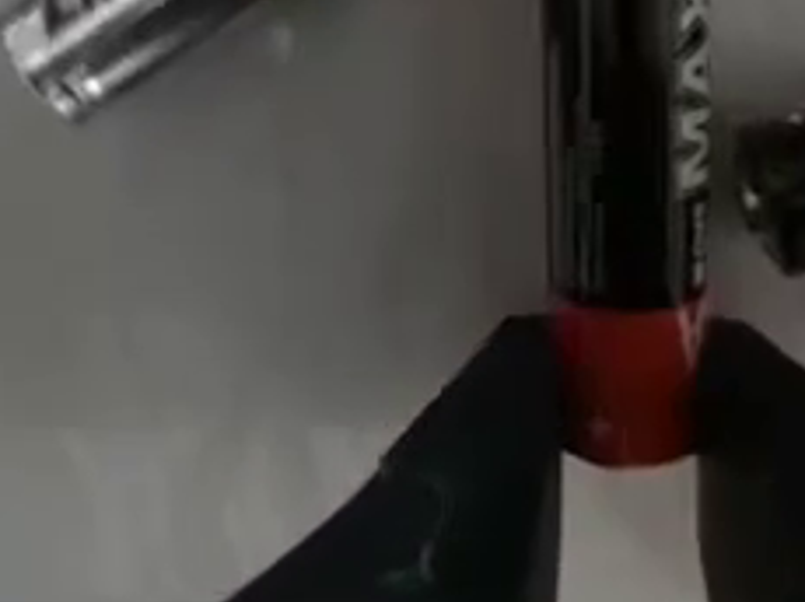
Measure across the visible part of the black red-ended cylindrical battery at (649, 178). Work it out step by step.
True size ~ 1.3 cm
Edge pixels: (546, 180), (707, 177)
Apparent size = sqrt((707 - 546)**2 + (180 - 177)**2) = 161 px
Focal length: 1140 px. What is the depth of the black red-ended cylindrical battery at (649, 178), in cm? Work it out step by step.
Distance = focal length * true size / apparent size = 1140 * 1.3 / 161 = 9.2 cm
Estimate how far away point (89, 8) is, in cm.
9.4
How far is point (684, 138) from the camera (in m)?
0.091
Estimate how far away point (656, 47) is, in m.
0.088
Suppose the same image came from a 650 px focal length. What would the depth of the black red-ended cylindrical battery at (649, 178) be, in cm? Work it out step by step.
Distance = focal length * true size / apparent size = 650 * 1.3 / 161 = 5.2 cm
